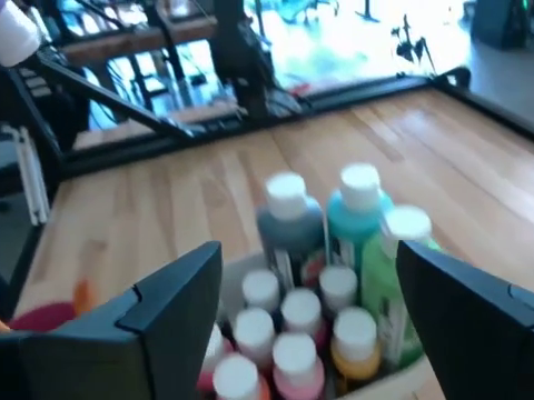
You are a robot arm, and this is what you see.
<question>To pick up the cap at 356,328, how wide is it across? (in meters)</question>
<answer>0.026m</answer>
